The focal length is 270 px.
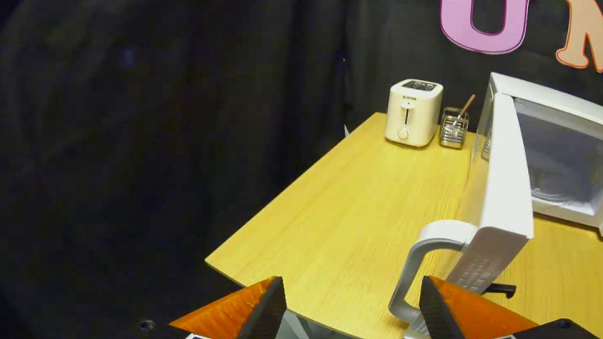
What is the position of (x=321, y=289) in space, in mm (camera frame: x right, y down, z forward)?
(19, 181, 321)

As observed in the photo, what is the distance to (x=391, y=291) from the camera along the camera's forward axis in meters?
0.305

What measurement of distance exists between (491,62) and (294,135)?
0.688m

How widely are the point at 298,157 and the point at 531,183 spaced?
0.693 meters

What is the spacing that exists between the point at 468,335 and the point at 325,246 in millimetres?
326

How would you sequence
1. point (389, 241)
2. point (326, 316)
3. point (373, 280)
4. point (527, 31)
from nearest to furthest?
1. point (326, 316)
2. point (373, 280)
3. point (389, 241)
4. point (527, 31)

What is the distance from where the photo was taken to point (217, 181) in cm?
66.9

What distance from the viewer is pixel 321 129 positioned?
0.930 m

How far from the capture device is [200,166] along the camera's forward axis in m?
0.612

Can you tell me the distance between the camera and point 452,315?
0.285 ft

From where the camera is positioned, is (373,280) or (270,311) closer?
(270,311)

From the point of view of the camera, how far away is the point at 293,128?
0.824 meters

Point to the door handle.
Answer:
(416, 256)

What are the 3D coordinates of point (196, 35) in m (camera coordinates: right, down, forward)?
(-0.240, -0.317, 0.473)

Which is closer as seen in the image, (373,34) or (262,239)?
(262,239)

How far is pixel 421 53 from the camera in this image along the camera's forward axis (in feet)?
2.425

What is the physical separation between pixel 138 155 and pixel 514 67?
1.023 m

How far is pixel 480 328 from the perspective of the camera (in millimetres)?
70
